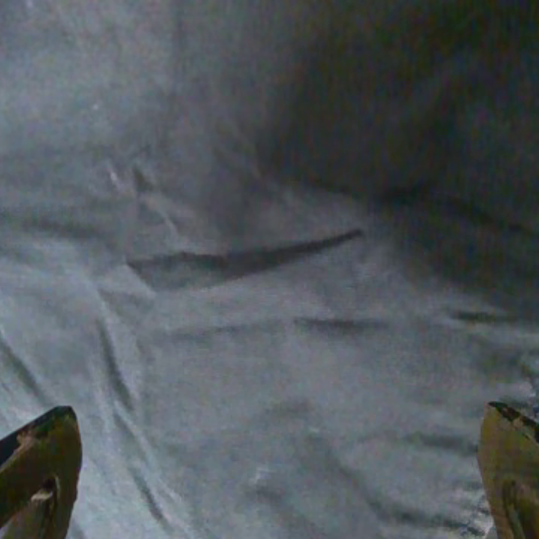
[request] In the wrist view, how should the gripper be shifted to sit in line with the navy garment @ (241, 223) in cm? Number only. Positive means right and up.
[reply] (-1.1, 2.1)
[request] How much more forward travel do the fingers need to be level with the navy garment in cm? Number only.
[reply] 7.1
